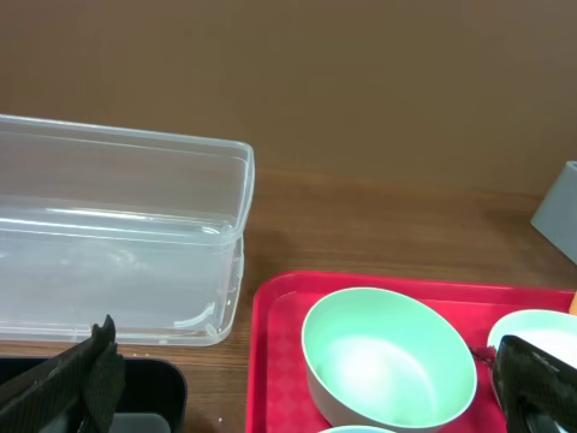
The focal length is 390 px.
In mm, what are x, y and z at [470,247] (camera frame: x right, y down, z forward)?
(234, 40, 488)

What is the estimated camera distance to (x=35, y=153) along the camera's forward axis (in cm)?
40.9

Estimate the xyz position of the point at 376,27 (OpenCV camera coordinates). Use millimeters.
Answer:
(121, -258, 525)

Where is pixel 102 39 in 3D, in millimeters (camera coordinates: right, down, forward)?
(-245, -234, 526)

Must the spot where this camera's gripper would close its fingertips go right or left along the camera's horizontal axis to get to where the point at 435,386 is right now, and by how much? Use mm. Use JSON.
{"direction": "right", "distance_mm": 104}

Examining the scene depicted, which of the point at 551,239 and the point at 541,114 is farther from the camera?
the point at 541,114

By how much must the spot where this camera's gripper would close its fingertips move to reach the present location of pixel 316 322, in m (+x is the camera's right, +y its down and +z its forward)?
(0.018, 0.048, 0.204)

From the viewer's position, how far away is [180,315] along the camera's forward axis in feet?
1.028

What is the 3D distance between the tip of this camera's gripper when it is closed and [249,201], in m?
0.211

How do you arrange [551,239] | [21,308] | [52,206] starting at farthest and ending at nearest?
1. [551,239]
2. [52,206]
3. [21,308]

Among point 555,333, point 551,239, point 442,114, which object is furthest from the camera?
point 442,114

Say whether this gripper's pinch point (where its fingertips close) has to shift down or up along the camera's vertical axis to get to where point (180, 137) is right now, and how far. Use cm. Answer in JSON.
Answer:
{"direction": "up", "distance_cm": 11.5}

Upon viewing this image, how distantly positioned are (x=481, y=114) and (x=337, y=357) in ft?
1.544

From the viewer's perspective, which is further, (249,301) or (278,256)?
(278,256)

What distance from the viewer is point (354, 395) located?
27.9cm

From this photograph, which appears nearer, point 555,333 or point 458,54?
point 555,333

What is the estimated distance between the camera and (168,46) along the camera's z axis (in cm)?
53.2

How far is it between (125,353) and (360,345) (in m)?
0.182

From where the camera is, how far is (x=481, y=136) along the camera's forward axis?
23.94 inches

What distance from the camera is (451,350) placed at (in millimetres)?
278

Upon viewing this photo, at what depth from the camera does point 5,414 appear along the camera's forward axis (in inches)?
2.50

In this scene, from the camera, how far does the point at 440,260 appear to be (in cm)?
45.2

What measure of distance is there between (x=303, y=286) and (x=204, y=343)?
10.9cm

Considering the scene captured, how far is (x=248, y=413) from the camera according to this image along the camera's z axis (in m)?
0.249

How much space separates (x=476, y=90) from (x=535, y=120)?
118mm

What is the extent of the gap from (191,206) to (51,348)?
0.200 m
